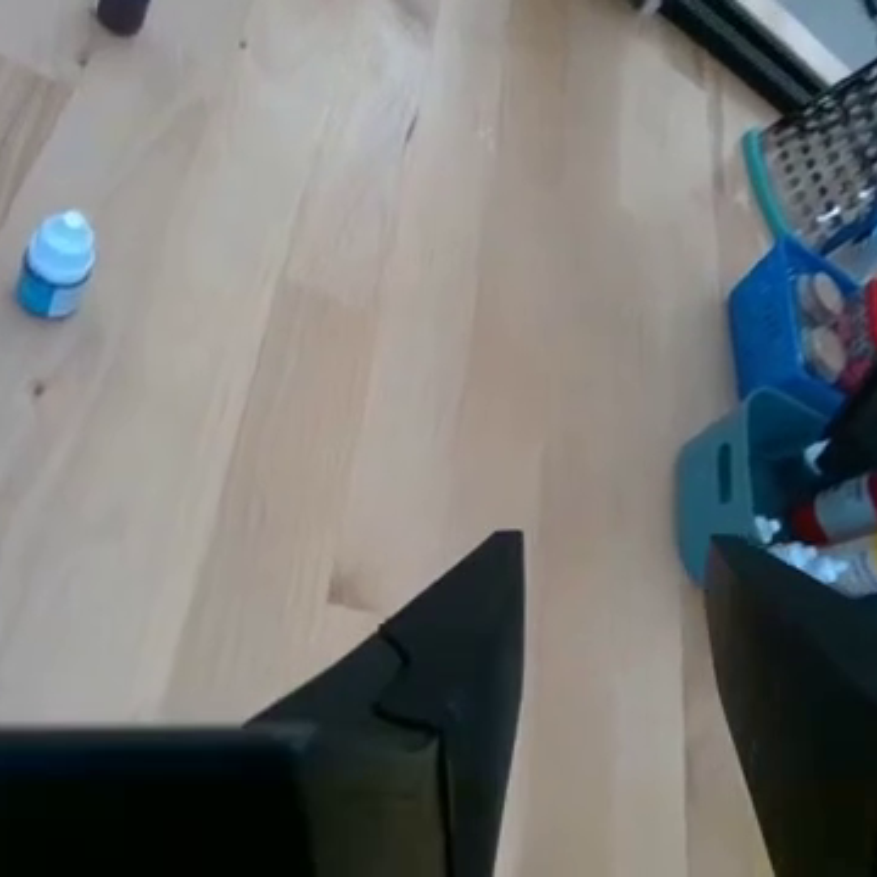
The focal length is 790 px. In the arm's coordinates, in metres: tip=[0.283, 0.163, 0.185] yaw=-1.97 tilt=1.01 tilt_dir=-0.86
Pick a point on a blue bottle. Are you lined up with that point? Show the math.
Blue bottle: at (62, 247)
Where the gripper would land if lowered vertically: (216, 734)
Gap right in the image ≈ -0.084 m
Gap up in the image ≈ 0.130 m
Image right, in the arm's axes = (cos(yaw), sin(yaw)) = (cos(-1.97), sin(-1.97)) = (-0.389, -0.921)
Image up, in the arm's axes = (-sin(yaw), cos(yaw)) = (0.921, -0.389)
Move = gap right · image right + gap up · image up = -0.084 · (-0.389, -0.921) + 0.130 · (0.921, -0.389) = (0.152, 0.027) m
Goal = tip + move = (0.283, 0.163) + (0.152, 0.027) = (0.435, 0.190) m
Length of the move = √(0.152² + 0.027²) = 0.154 m
Lined up (within 0.02 m)? 0.154 ≥ 0.02, so no
